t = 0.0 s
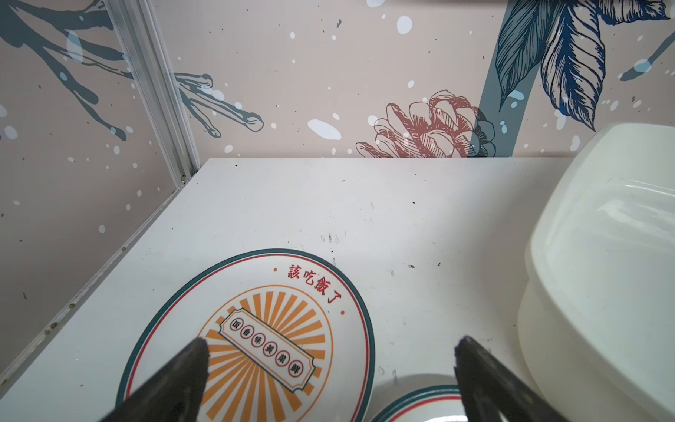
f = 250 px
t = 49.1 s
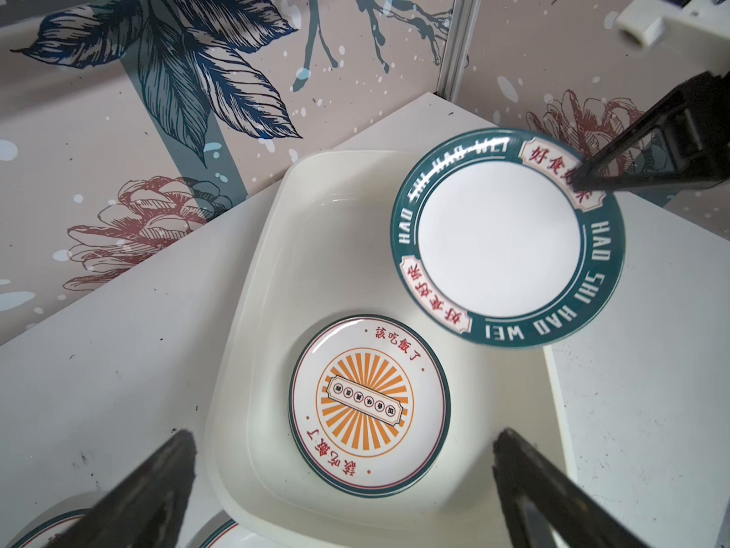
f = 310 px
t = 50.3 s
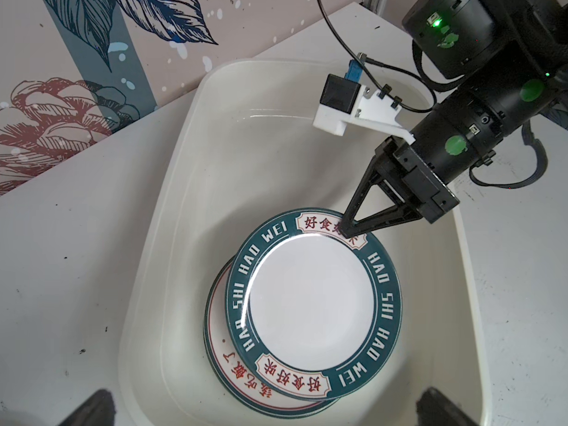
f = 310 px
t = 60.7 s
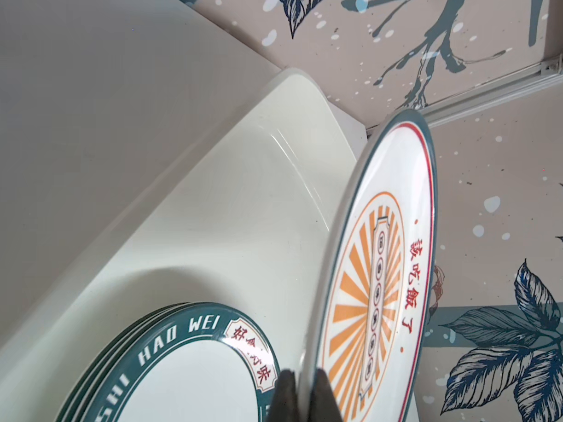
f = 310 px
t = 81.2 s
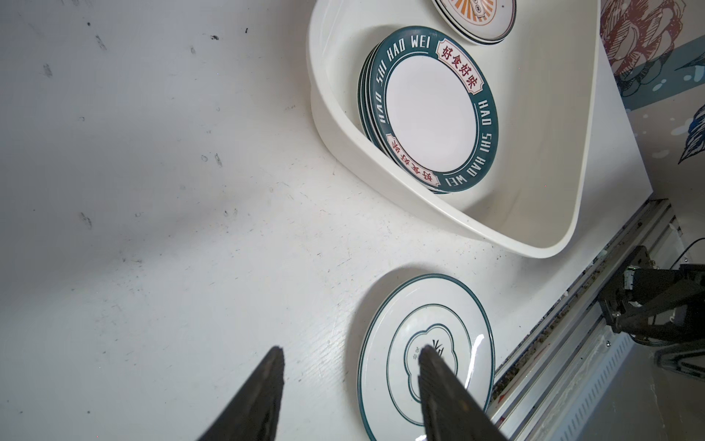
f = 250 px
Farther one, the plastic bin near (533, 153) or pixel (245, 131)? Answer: plastic bin near (533, 153)
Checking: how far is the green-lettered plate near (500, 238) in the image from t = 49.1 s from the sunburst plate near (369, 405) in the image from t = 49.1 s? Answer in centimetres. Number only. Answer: 21.6
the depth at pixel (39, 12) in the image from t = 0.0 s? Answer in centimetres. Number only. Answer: 25.1
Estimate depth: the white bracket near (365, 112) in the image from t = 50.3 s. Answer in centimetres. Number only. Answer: 29.0
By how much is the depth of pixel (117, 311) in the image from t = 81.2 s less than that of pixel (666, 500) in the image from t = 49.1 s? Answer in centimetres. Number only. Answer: 15.9
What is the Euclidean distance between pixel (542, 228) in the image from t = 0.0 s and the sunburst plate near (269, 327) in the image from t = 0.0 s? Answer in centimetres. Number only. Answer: 22.1
